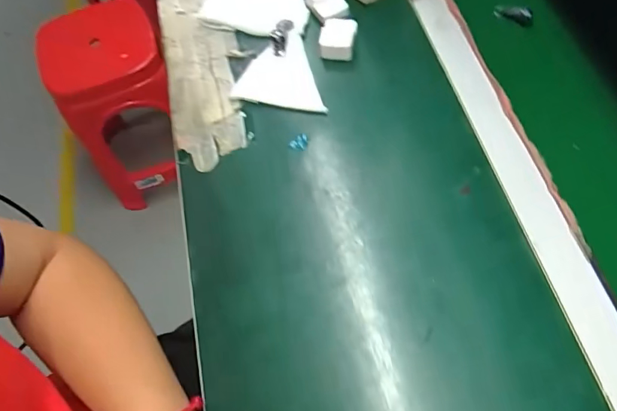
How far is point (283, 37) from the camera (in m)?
0.51
